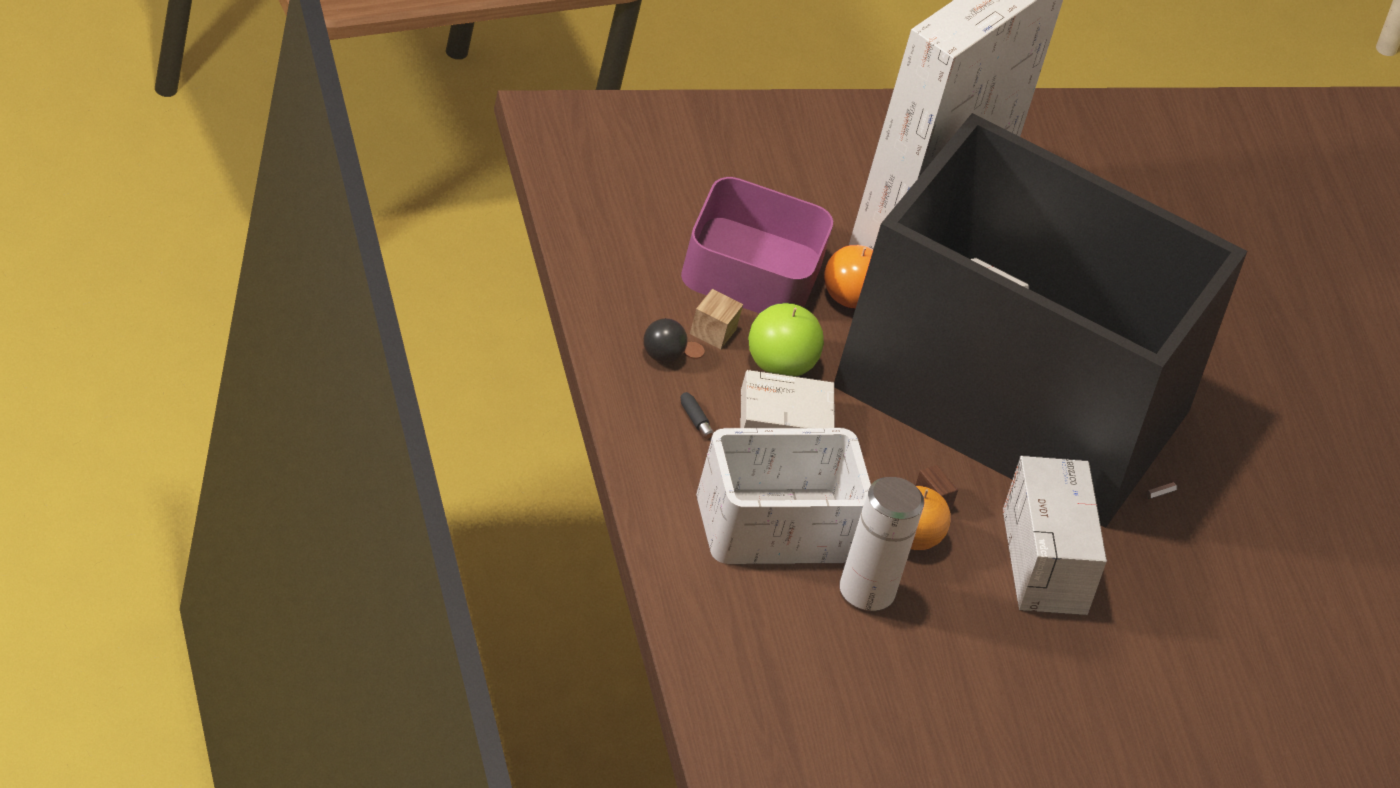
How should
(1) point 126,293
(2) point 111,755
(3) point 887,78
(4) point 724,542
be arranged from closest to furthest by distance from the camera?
(4) point 724,542, (2) point 111,755, (1) point 126,293, (3) point 887,78

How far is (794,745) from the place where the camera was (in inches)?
190.03

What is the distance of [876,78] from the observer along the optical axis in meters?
6.719

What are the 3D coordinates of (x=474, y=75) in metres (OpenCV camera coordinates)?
(-0.278, -0.393, 6.578)

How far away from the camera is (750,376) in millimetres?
5112

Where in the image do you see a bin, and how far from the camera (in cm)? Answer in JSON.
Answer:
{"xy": [782, 495], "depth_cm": 504.4}

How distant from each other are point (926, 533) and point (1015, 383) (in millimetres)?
174

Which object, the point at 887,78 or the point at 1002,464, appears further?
the point at 887,78

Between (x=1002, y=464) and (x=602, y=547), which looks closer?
(x=1002, y=464)

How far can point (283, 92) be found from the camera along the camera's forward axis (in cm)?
527.9

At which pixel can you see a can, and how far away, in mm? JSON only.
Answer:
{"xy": [881, 543], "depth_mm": 4895}

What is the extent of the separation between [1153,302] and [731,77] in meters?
1.586

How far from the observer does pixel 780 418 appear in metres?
5.079

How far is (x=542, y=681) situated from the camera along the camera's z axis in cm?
589.0

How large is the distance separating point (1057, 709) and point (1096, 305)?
0.473 m

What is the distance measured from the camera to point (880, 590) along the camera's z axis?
493.9 centimetres

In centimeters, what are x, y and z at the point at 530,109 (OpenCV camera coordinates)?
(-17.1, -28.6, 536.6)

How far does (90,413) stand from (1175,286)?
4.827ft

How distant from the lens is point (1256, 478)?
518.9cm
